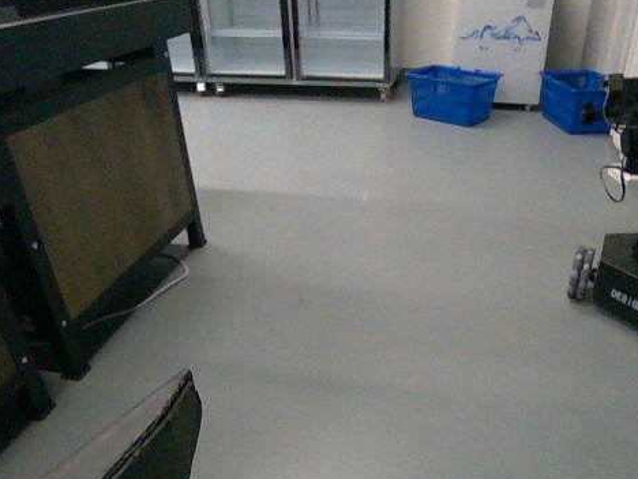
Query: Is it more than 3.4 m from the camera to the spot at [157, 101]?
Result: No
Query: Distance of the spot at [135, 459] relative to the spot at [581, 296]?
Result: 1.452 m
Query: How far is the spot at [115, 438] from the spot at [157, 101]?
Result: 1.439 m
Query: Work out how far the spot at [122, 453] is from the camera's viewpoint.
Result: 0.079 m
